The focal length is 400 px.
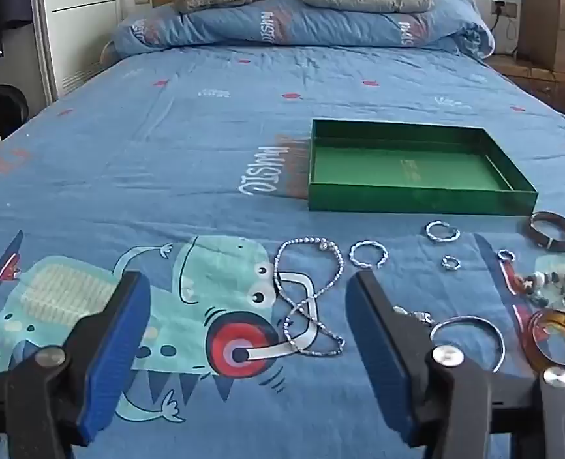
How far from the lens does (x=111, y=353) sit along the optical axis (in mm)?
83

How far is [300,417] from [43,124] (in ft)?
2.800

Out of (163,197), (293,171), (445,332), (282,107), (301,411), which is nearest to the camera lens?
(301,411)

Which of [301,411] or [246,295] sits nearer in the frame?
[301,411]

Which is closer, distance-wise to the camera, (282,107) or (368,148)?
(368,148)

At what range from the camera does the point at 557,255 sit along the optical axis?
0.386 metres

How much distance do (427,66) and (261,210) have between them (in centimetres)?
100.2

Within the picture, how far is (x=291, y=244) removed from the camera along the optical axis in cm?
42.7

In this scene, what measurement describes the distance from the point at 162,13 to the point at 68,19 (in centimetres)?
43.6

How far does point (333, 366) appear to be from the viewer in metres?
0.309

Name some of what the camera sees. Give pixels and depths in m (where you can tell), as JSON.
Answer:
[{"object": "empty green tray", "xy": [418, 203], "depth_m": 0.453}, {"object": "amber bangle", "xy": [558, 339]}, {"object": "thin silver bangle", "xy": [469, 336]}, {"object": "dark bangle", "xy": [552, 230]}, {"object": "silver necklace", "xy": [306, 300]}, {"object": "bead bracelet", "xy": [550, 286]}]

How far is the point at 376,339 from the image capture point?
0.095 metres

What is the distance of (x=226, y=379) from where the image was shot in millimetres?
301

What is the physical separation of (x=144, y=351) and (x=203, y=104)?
61.8cm

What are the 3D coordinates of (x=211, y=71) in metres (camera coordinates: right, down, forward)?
(-0.206, -0.457, 1.087)

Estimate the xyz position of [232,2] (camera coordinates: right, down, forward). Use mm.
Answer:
(-187, -887, 1382)

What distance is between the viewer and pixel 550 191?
0.500 meters

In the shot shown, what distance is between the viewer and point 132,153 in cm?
61.6
